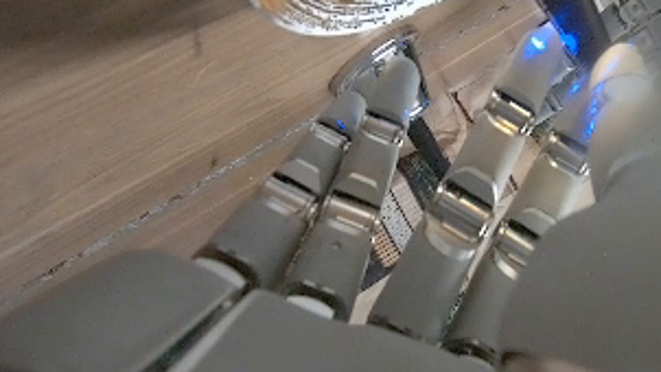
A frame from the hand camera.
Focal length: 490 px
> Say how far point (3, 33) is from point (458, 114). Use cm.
Just about 66.4 centimetres.
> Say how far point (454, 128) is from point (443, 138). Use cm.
Just about 2.7 centimetres.
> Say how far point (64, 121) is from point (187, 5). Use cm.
Just about 6.2 centimetres.
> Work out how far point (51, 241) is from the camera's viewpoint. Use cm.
30.6 centimetres, roughly.
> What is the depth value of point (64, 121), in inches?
7.9 inches or so.
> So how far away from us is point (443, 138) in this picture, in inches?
Around 28.6 inches.
